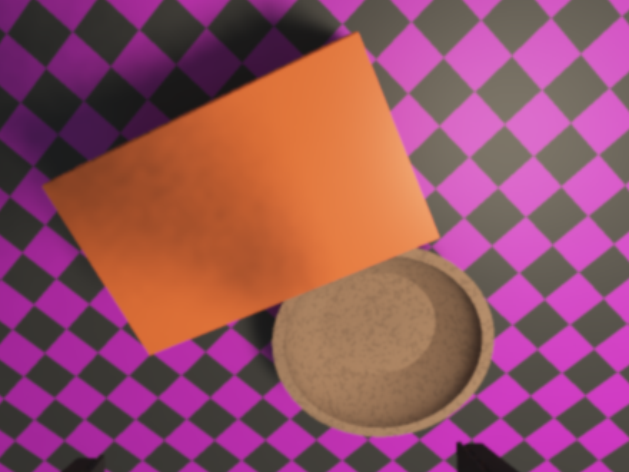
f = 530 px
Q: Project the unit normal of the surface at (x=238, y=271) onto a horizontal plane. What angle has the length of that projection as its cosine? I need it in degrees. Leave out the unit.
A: 90
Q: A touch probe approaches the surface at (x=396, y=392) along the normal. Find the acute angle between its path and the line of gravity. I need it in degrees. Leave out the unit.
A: 43
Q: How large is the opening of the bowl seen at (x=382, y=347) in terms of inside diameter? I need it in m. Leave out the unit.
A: 0.09
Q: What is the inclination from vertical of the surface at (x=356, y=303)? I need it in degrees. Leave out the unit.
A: 90
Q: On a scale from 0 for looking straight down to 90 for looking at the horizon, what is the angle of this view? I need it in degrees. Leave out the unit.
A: 20
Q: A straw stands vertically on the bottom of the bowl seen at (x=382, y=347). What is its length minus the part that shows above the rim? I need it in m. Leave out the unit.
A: 0.02
